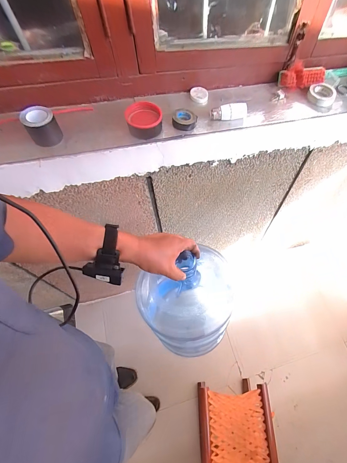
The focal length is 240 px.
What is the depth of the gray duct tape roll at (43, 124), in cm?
50.5
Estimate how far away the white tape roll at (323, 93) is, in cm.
62.5
